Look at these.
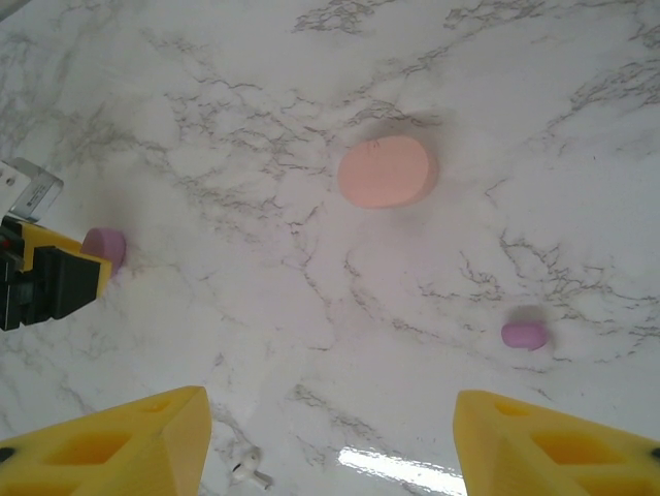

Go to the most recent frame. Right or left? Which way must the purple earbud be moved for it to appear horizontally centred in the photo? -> Left.
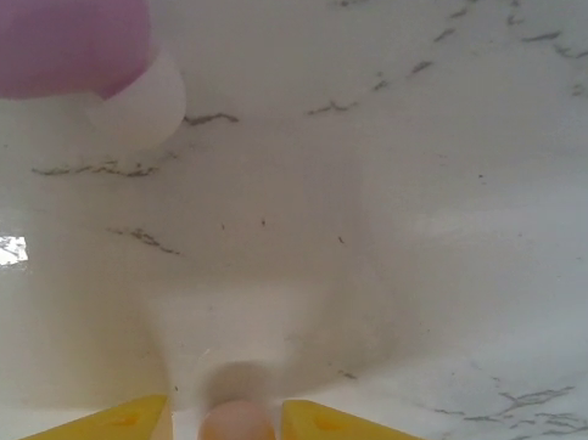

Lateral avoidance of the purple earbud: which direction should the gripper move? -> Right.
